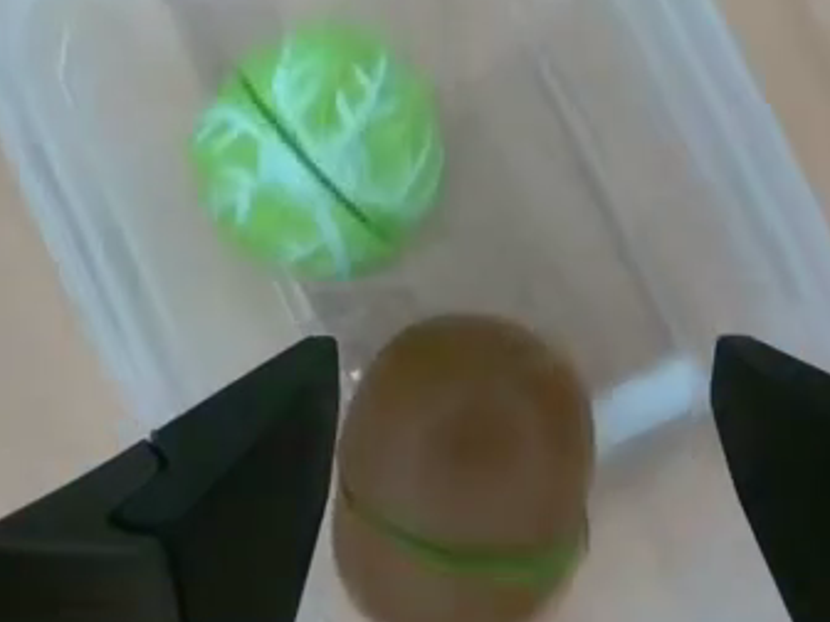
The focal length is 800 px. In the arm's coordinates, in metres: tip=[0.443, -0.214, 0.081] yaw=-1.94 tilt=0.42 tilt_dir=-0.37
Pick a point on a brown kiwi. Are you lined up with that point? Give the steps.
Brown kiwi: at (460, 475)
Going straight down, the gripper lands at: (505, 345)
Offset right in the image ~ -0.010 m
Offset up in the image ~ -0.020 m
Image right, in the arm's axes = (cos(yaw), sin(yaw)) = (cos(-1.94), sin(-1.94)) = (-0.361, -0.933)
Image up, in the arm's axes = (-sin(yaw), cos(yaw)) = (0.933, -0.361)
Move = offset right * image right + offset up * image up = -0.010 * (-0.361, -0.933) + (-0.020) * (0.933, -0.361) = (-0.015, 0.017) m
Target = tip + move = (0.443, -0.214) + (-0.015, 0.017) = (0.428, -0.197) m
Distance to move = sqrt((-0.015)**2 + 0.017**2) = 0.023 m
Lined up (within 0.02 m)? 0.023 >= 0.02, so no
